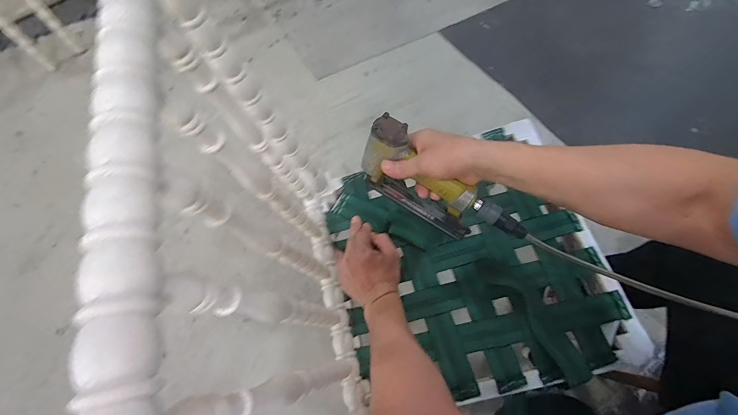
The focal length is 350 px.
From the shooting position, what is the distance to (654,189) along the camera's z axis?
0.36 metres

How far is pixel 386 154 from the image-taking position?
489mm

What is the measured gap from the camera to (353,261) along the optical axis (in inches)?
21.86

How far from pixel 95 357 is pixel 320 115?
1135mm

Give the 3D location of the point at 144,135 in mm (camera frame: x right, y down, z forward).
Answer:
(-112, -36, 173)

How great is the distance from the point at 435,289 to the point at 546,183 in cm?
26.7

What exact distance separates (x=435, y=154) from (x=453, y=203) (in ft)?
0.27

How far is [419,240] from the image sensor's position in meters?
0.62

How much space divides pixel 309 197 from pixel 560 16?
5.549 ft

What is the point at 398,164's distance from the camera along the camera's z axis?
47.0cm

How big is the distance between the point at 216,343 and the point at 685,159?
1.10 metres

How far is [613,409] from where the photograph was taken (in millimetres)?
875

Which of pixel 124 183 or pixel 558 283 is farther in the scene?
pixel 558 283

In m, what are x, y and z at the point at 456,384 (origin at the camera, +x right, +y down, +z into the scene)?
(0.133, 0.270, 0.532)

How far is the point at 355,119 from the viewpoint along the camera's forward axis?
1.22 m

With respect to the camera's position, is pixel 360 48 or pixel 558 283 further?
pixel 360 48

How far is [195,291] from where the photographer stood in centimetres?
18.3

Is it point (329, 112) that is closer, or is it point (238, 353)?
point (238, 353)

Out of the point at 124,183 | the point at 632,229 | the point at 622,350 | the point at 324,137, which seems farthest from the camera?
the point at 324,137

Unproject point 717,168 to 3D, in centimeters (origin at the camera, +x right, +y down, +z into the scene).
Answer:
(33.2, -3.7, 33.1)

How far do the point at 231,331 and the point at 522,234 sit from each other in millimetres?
918

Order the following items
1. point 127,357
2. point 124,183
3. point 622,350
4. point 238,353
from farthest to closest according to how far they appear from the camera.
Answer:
point 238,353, point 622,350, point 124,183, point 127,357

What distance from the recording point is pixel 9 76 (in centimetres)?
124.8
